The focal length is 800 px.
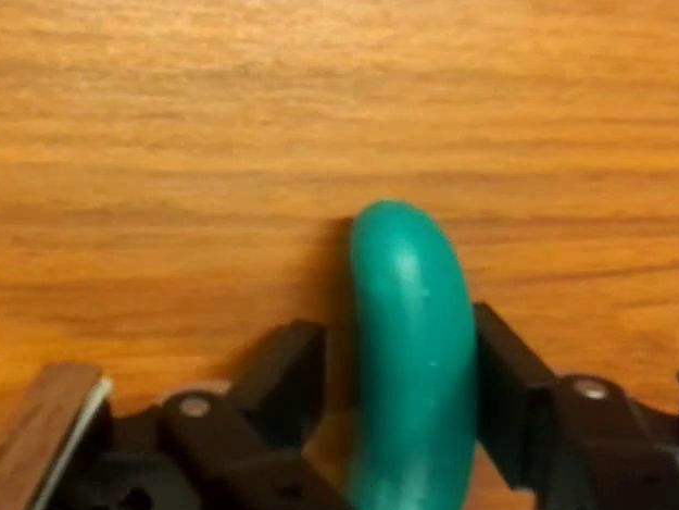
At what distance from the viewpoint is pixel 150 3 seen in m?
0.15

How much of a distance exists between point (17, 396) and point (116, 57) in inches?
2.67

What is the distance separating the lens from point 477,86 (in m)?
0.17

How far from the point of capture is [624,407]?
12.5cm

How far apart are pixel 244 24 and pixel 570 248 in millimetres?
86

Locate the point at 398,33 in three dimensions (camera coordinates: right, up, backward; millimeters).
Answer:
(12, 46, -168)

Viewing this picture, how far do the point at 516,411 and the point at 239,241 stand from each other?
0.201 feet

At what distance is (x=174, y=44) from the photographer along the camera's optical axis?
15.3 centimetres

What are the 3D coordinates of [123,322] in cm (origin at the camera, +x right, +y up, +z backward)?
(-4.2, -1.3, -15.2)

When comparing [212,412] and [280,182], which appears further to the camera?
[280,182]

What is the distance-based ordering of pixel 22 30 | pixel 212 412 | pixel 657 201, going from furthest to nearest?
pixel 657 201 → pixel 22 30 → pixel 212 412

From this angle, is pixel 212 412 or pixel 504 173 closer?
pixel 212 412

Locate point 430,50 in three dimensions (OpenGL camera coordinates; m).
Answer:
(0.019, 0.043, -0.170)

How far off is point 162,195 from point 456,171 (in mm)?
63

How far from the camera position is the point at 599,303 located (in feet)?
0.61

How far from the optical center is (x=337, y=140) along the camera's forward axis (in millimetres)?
164

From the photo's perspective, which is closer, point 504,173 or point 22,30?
point 22,30

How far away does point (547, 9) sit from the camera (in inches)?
7.03

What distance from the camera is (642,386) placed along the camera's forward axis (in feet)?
0.62

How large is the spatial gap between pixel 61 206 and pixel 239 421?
59 mm

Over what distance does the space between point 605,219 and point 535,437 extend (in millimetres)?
88

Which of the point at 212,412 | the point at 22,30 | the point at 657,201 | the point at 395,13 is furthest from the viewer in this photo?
the point at 657,201

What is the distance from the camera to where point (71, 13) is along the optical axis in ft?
0.48
